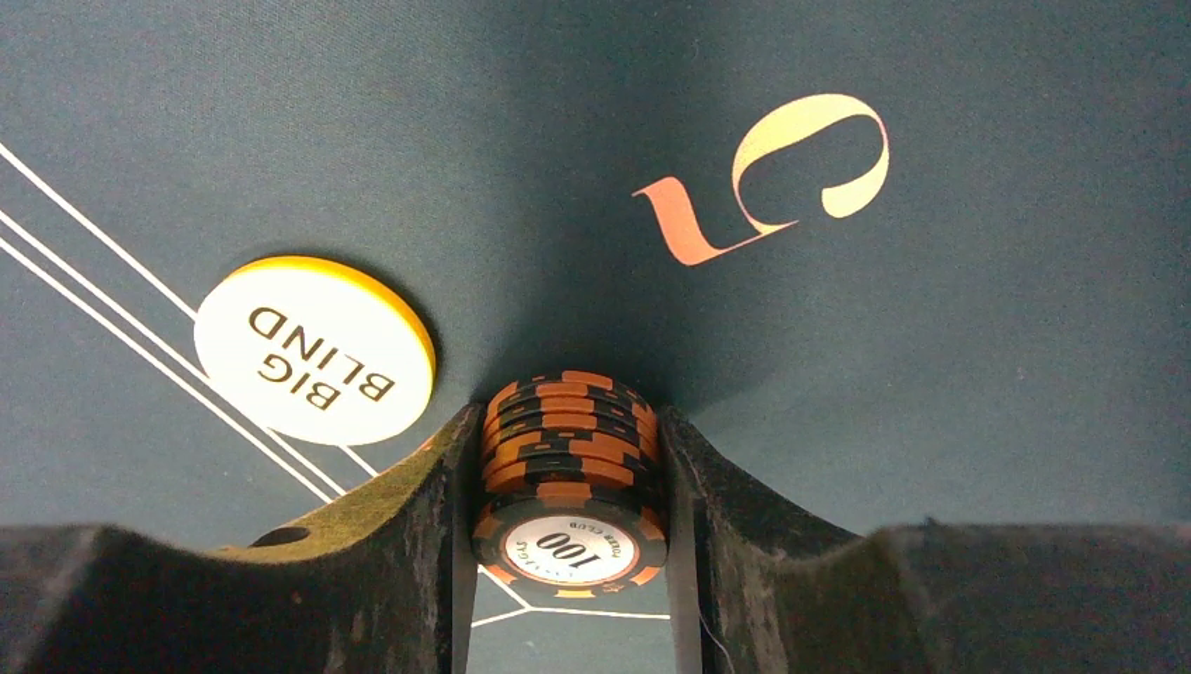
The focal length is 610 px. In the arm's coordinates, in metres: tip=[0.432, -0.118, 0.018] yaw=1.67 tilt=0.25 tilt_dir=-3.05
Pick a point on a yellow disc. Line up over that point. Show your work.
Yellow disc: at (312, 340)
Spot straight below the gripper: (578, 417)
Error right in the picture ≈ -0.054 m
Error up in the picture ≈ 0.029 m
Picture right, in the arm's axes = (cos(yaw), sin(yaw)) = (cos(1.67), sin(1.67)) = (-0.099, 0.995)
Picture up, in the arm's axes = (-sin(yaw), cos(yaw)) = (-0.995, -0.099)
Move = error right × picture right + error up × picture up = -0.054 × (-0.099, 0.995) + 0.029 × (-0.995, -0.099) = (-0.024, -0.057) m
New position = tip + move = (0.432, -0.118) + (-0.024, -0.057) = (0.408, -0.175) m
Distance to move = √((-0.024)² + (-0.057)²) = 0.062 m
Lined up before moving (within 0.02 m)? 0.062 ≥ 0.02, so no
